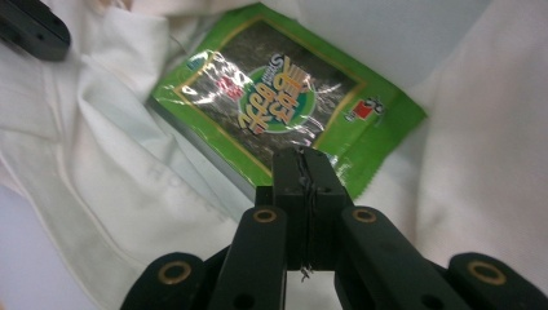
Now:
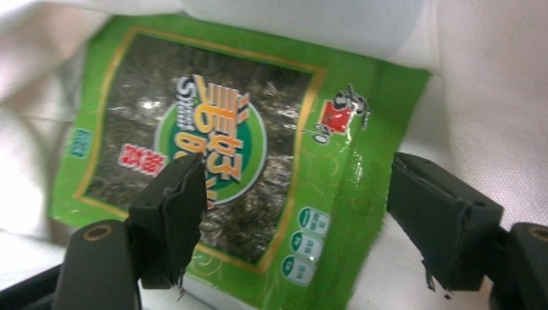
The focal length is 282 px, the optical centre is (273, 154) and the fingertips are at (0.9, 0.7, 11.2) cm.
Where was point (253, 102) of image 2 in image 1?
[315, 85]
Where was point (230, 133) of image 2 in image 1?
[293, 96]
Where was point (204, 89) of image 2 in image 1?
[288, 66]
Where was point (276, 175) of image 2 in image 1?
[311, 129]
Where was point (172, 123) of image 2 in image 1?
[258, 76]
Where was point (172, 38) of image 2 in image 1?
[282, 30]
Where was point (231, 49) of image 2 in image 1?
[315, 51]
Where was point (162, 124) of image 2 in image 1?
[251, 74]
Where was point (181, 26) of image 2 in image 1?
[290, 26]
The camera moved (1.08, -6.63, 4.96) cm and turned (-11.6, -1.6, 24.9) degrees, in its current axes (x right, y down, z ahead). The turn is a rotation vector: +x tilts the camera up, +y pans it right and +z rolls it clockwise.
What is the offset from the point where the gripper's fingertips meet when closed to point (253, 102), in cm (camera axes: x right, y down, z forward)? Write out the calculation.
Match in image 1: (315, 85)
Lens distortion: small
Corrected for the turn = (315, 85) rotated by (11.6, 1.6, -24.9) degrees = (278, 7)
Parallax in y = 7 - 102 = -95 px
Pixels from centre = 7 - 154 = -147 px
Depth = (focal length · move down - pixels from centre · move ahead) / parallax = (282 · (-6.63) - (-147) · 4.96) / (-95) = (-1869.66 - (-729.12)) / (-95) = -1140.54 / (-95) = 12.0 cm
Right of the camera = (x - centre x) · depth / focal length = (253 - 273) · 12.0 / 282 = -0.9 cm
Down from the camera = (y - centre y) · depth / focal length = (102 - 154) · 12.0 / 282 = -2.2 cm
Offset = (right, down, depth) - fingertips = (-0.9, -2.2, 12.0) - (0.9, 0.7, 11.2) = (-1.8, -2.9, 0.8) cm
If I closed now, would that point be between the fingertips? no
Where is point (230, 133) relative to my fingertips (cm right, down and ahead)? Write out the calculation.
Match in image 1: (293, 96)
Lens distortion: small
Corrected for the turn = (293, 96) rotated by (11.6, 1.6, -24.9) degrees = (261, 30)
Parallax in y = 30 - 133 = -103 px
Pixels from centre = 30 - 154 = -124 px
Depth = (focal length · move down - pixels from centre · move ahead) / parallax = (282 · (-6.63) - (-124) · 4.96) / (-103) = (-1869.66 - (-615.04)) / (-103) = -1254.62 / (-103) = 12.2 cm
Right of the camera = (x - centre x) · depth / focal length = (230 - 273) · 12.2 / 282 = -1.9 cm
Down from the camera = (y - centre y) · depth / focal length = (133 - 154) · 12.2 / 282 = -0.9 cm
Offset = (right, down, depth) - fingertips = (-1.9, -0.9, 12.2) - (0.9, 0.7, 11.2) = (-2.8, -1.6, 1.0) cm
If I closed now, would that point be between the fingertips? maybe
